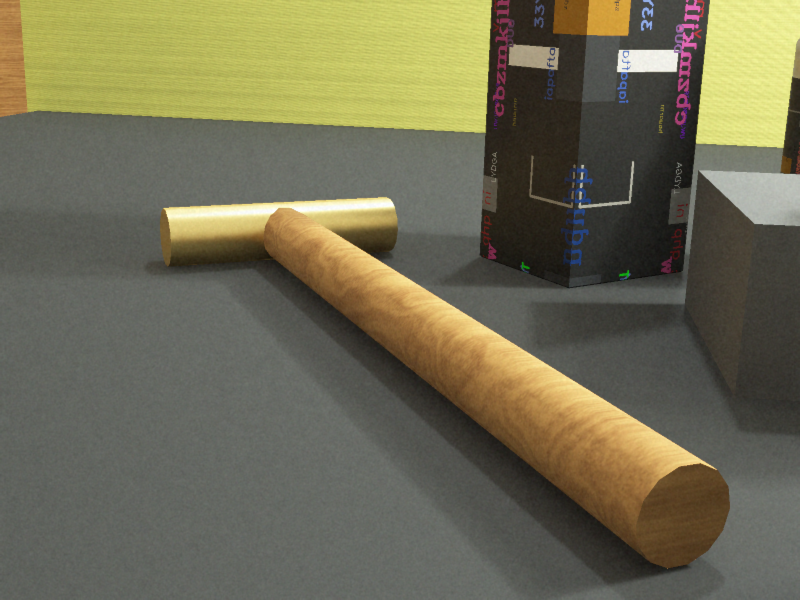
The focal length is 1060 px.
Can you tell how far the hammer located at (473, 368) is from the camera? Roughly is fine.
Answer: Somewhere near 0.30 m.
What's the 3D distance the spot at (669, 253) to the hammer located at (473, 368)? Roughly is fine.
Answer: Just about 0.23 m.
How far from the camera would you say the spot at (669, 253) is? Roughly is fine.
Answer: Its depth is about 0.50 m.
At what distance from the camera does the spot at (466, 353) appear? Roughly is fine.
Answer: 0.31 m, roughly.
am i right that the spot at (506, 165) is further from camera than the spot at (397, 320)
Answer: yes
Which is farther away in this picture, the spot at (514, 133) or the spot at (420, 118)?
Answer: The farther one is the spot at (420, 118).
